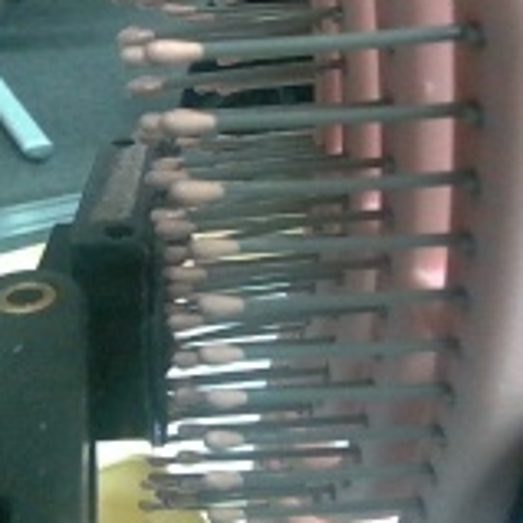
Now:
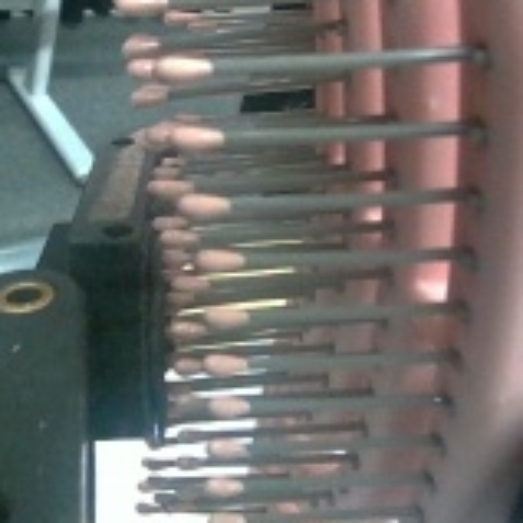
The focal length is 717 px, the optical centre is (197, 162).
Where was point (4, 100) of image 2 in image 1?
out of view
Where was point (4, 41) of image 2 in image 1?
out of view
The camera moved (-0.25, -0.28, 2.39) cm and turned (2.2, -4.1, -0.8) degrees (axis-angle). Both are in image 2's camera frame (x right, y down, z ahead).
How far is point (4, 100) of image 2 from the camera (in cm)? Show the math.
Same point in image 1: out of view, so can't triangulate
Depth ≈ 178.2 cm
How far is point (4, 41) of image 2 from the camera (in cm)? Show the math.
Same point in image 1: out of view, so can't triangulate
Depth ≈ 204.5 cm
